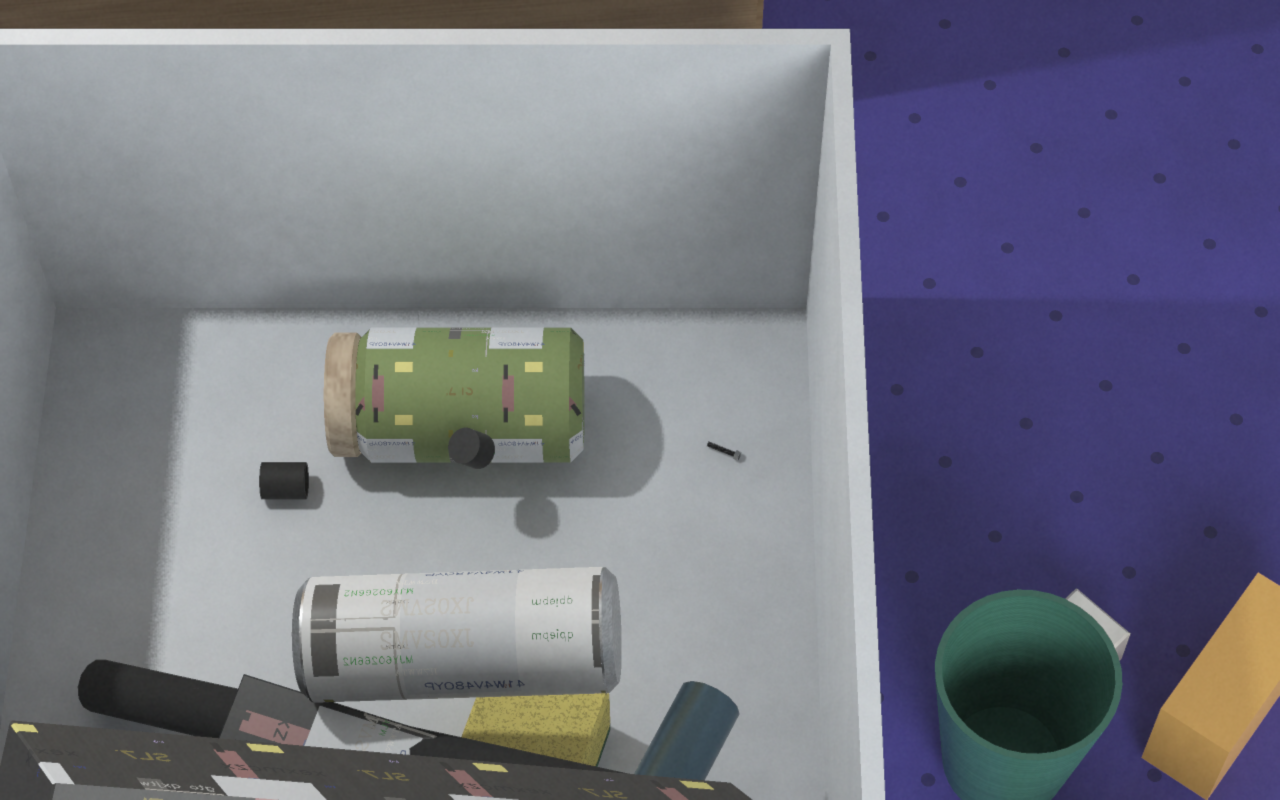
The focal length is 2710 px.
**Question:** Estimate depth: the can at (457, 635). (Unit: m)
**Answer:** 1.12

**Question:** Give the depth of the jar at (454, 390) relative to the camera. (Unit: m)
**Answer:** 1.29

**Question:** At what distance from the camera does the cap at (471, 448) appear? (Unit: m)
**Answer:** 1.27

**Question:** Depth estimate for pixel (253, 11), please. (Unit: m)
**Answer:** 1.33

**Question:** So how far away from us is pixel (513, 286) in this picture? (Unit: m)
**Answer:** 1.37

